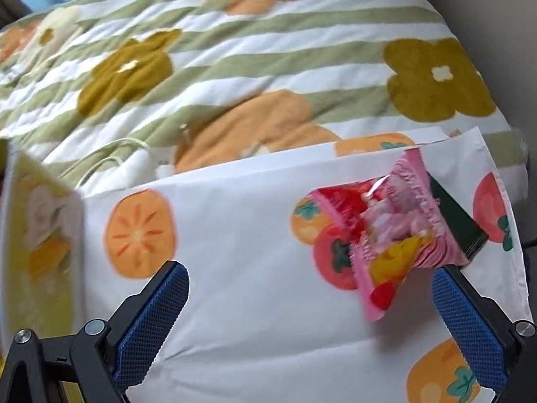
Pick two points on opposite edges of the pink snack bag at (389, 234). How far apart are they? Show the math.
True span ≈ 7.7 cm
Endpoints: (350, 253), (440, 211)
Apparent span = √((440 − 350)² + (253 − 211)²) = 99 px
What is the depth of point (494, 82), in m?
0.673
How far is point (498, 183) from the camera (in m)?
0.268
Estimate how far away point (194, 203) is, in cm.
26.4
